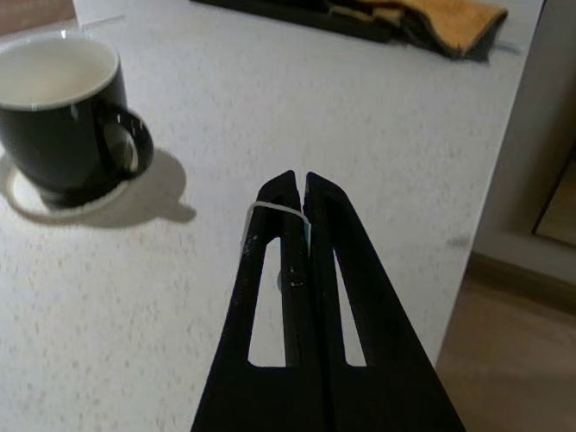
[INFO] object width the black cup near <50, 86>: 3.3 inches
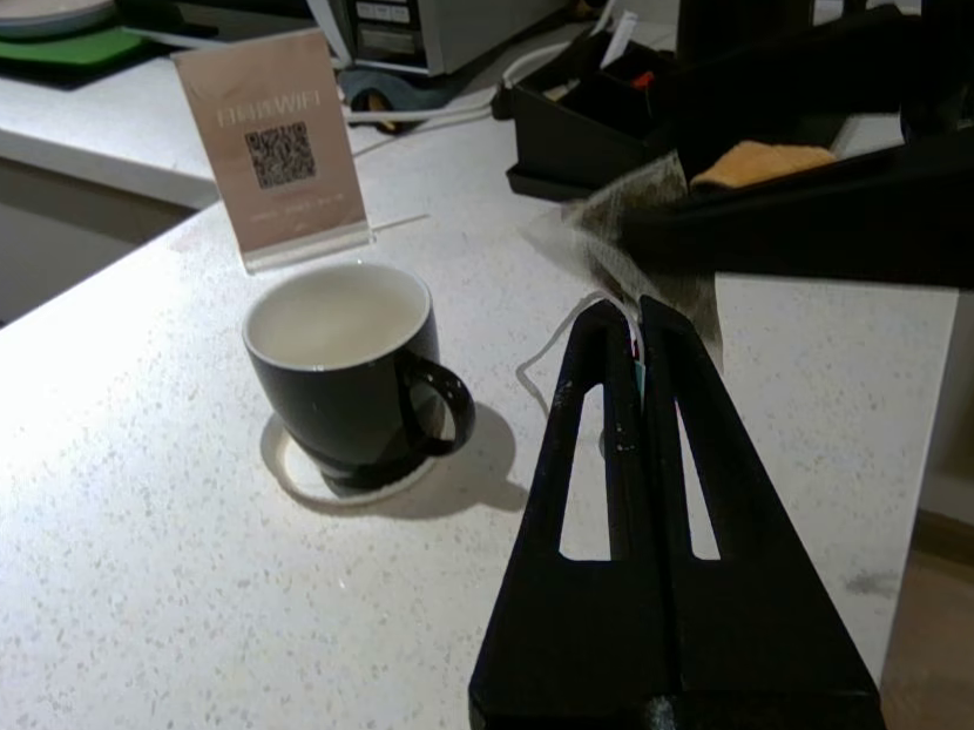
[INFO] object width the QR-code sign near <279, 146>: 1.7 inches
